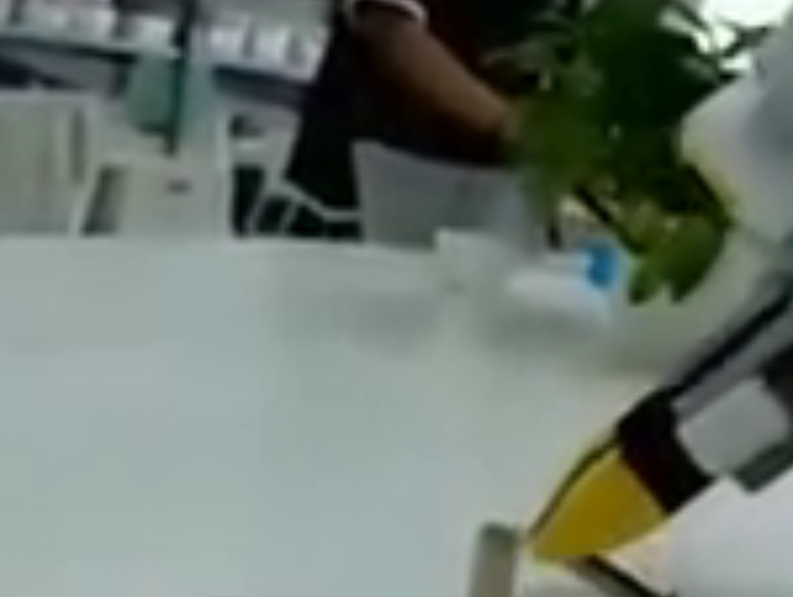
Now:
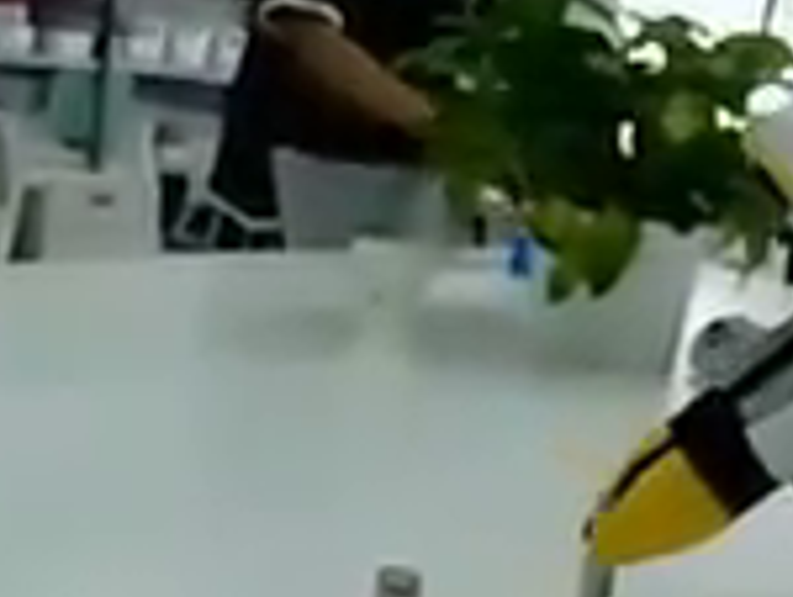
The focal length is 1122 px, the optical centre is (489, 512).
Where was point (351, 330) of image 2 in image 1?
[429, 319]
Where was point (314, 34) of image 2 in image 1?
[399, 29]
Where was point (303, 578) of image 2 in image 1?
[386, 540]
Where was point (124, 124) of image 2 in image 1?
[201, 113]
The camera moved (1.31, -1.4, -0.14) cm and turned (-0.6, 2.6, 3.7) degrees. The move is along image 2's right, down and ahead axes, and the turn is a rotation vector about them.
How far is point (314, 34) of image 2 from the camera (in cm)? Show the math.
In image 1: (399, 29)
Lens distortion: too large to triangulate
Depth by eye ≈ 139.7 cm
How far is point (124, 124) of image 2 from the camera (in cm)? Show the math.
In image 1: (201, 113)
Lens distortion: too large to triangulate
Depth by eye ≈ 393.7 cm
